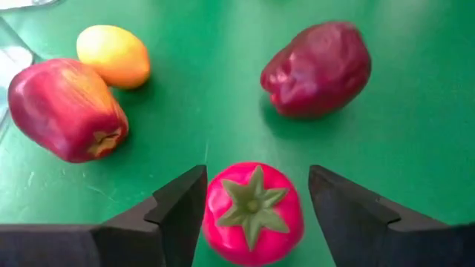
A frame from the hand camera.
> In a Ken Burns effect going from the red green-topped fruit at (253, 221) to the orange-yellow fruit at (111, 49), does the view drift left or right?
Left.
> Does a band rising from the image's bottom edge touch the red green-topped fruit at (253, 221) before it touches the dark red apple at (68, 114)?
Yes.
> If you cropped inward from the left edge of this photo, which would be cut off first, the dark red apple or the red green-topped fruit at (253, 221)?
The dark red apple.
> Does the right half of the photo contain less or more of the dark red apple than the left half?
Less.
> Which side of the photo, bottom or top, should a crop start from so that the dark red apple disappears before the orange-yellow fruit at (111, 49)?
Bottom.
